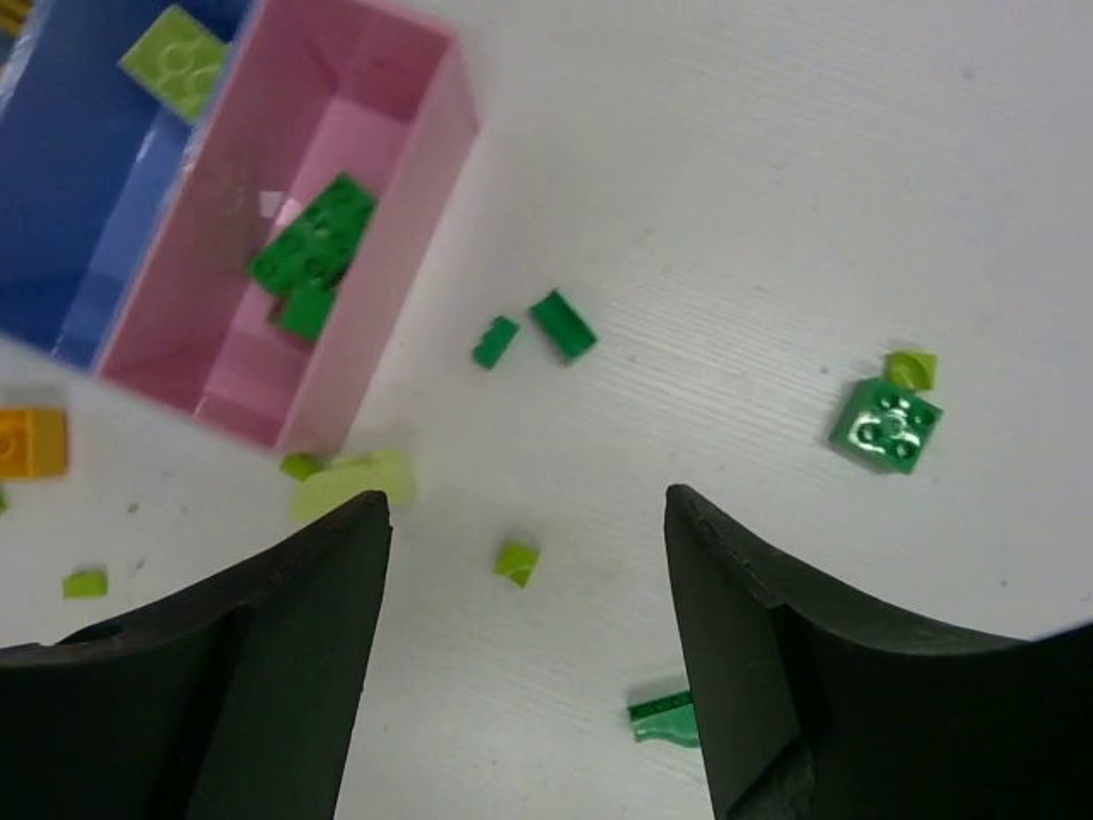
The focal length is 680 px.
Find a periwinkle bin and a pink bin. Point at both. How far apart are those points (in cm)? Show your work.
Periwinkle bin: pixel (93, 152), depth ≈ 29.0 cm
Pink bin: pixel (339, 86), depth ≈ 30.8 cm
Gap in the image plane ≈ 10.8 cm
Depth gap = 30.8 − 29.0 = 1.8 cm
Total distance = √(gap in the image plane² + depth gap²) = √(10.8² + 1.8²) = 10.9 cm
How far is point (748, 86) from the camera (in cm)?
31.1
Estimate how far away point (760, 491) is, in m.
0.304
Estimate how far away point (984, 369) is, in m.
0.303
